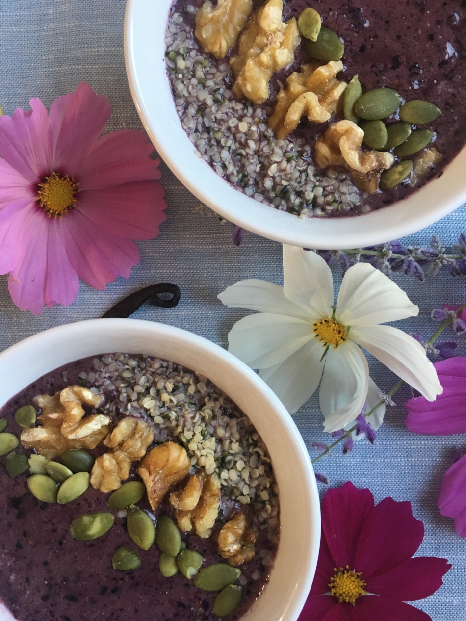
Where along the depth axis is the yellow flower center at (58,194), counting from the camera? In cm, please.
Roughly 27.2 centimetres.
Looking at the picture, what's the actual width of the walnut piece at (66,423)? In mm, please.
18 millimetres
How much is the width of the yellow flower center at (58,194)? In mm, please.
I'd put it at 13 millimetres.
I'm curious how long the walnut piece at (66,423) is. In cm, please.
It measures roughly 2.9 centimetres.
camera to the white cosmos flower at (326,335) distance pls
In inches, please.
That's 10.8 inches.
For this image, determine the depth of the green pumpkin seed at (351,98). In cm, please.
Roughly 24.4 centimetres from the viewpoint.
